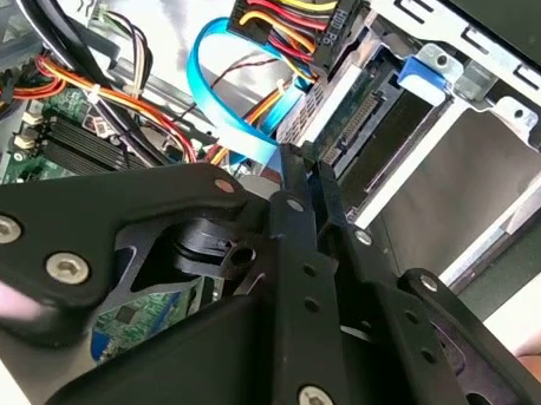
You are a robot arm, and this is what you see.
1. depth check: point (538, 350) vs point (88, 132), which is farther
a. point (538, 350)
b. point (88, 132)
a
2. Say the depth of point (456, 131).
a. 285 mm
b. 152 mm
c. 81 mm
a
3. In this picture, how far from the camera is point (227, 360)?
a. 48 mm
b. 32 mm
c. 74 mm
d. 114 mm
c
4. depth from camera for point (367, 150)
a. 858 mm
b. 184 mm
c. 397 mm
b
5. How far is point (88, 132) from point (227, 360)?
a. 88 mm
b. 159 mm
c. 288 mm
c
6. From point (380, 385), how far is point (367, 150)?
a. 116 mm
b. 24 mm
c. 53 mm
a
